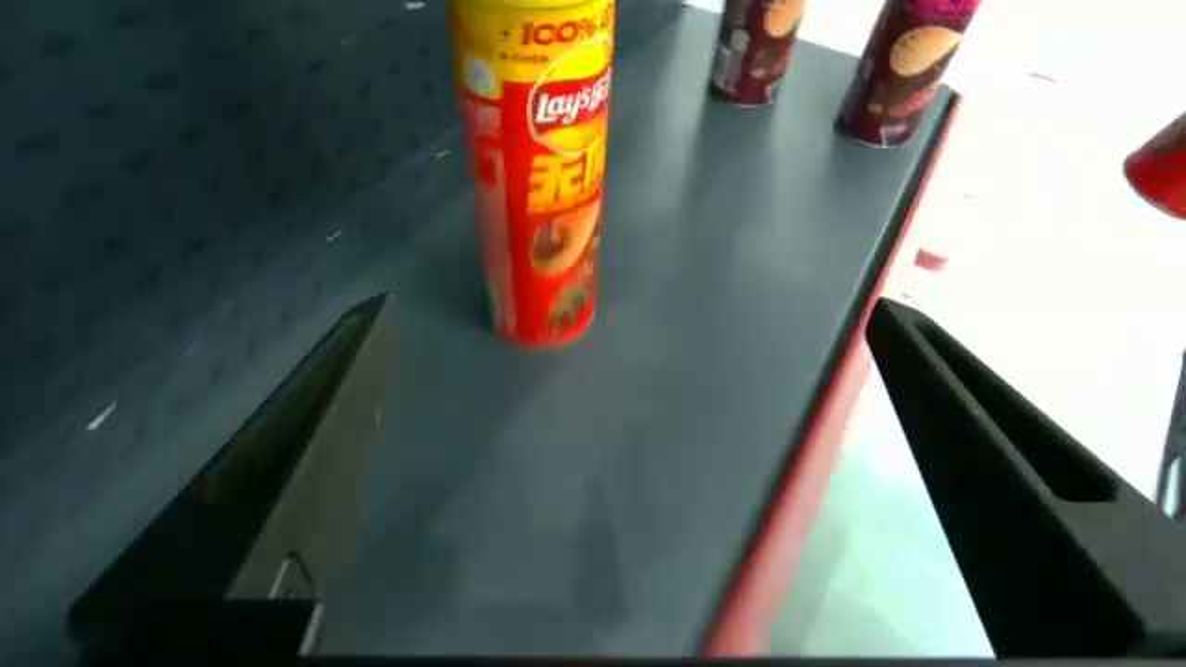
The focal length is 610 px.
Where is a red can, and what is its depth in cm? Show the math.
Location: (875, 113)
Edge pixels: (868, 46), (940, 81)
Apparent span = sqrt((940 - 868)^2 + (81 - 46)^2) = 80 px
Physical span ≈ 6.1 cm
Depth = focal length * physical span / apparent span = 610 * 6.1 / 80 = 46.5 cm
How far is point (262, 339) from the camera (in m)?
0.36
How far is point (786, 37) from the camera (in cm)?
50.6
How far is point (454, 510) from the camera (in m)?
0.31
